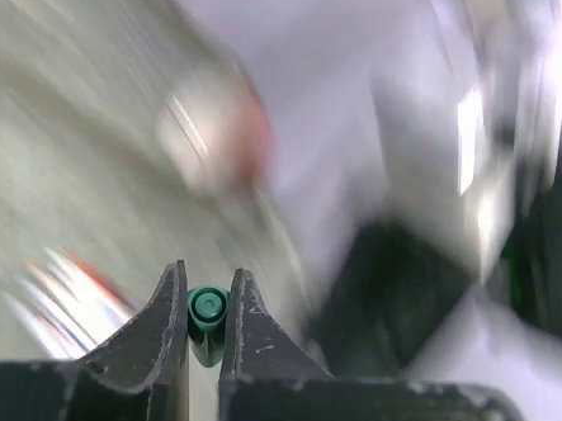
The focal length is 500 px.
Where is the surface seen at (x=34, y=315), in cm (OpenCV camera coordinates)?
(-18.6, 7.9, 35.9)

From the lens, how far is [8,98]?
17.45 inches

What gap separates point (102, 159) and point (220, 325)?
1.463 ft

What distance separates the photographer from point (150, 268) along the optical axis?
0.483 m

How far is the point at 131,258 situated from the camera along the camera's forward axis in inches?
18.48

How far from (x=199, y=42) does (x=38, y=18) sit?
0.209m

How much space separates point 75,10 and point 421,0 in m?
0.457

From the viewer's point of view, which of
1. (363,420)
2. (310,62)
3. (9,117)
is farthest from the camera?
(310,62)

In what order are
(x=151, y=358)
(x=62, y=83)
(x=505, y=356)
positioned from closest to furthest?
(x=151, y=358)
(x=62, y=83)
(x=505, y=356)

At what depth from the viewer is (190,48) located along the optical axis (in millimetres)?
666

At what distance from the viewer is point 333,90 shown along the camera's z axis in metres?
0.760

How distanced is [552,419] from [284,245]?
1.392 ft

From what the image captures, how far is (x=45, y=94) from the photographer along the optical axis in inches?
19.10

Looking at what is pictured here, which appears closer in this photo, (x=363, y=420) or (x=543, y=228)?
(x=363, y=420)

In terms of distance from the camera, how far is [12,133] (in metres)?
0.426

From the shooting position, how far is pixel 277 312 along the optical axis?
62.5cm

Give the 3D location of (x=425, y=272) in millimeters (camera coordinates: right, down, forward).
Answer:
(65, 28, 230)

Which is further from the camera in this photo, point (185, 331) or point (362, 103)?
point (362, 103)

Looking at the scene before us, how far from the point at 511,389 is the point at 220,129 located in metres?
0.530

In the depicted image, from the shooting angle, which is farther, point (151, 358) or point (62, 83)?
point (62, 83)

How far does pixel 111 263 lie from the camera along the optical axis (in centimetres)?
44.5

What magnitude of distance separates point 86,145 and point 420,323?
397mm

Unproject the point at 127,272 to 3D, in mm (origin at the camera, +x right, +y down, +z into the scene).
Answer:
(-144, 58, 455)
